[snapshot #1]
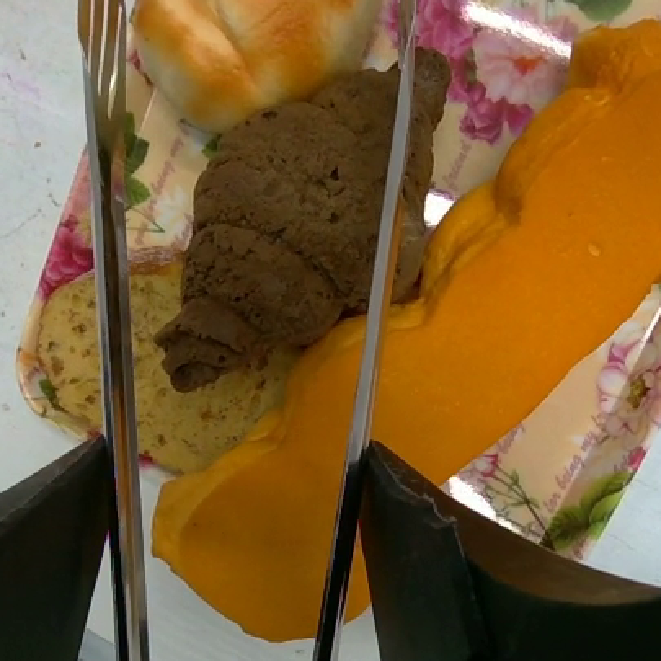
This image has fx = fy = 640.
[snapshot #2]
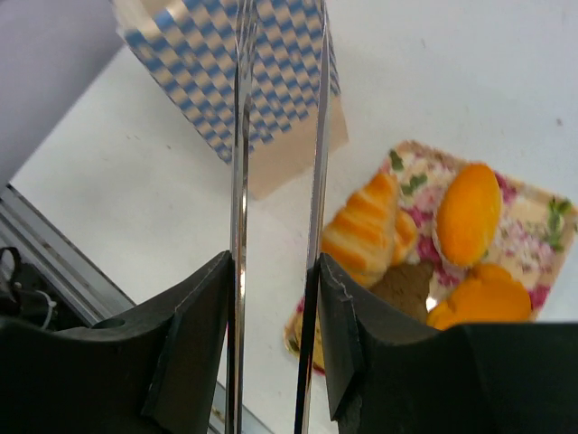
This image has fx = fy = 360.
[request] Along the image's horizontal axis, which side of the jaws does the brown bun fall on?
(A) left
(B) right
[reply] B
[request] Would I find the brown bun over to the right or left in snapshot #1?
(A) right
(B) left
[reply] B
